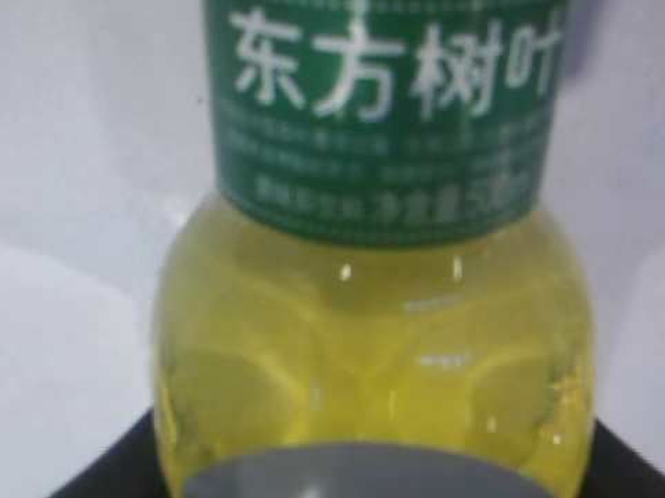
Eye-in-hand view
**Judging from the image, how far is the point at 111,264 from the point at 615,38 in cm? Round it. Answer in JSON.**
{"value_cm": 10}

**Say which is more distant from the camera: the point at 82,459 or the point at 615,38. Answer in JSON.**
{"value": "point at 82,459"}

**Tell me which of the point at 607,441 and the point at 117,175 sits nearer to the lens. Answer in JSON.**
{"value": "point at 607,441"}

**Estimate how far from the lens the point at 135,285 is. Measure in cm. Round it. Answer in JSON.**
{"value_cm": 14}

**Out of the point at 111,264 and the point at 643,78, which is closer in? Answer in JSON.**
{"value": "point at 643,78"}

